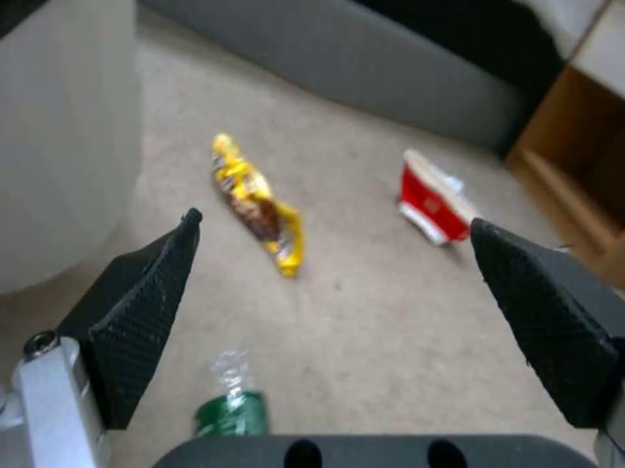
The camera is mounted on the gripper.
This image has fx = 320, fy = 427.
What distance is there between pixel column 258, row 296 and pixel column 325, row 370? In centimetres, please. -> 9.4 cm
Which is further off, pixel column 271, row 309 or pixel column 202, row 88? -> Pixel column 202, row 88
how far is pixel column 348, row 298 from pixel column 459, row 106 in real life
In centimetres, please. -> 72.7 cm
Find the real distance, not the image one, between pixel column 271, row 309 and pixel column 163, row 151. In centimetres, please. -> 24.4 cm
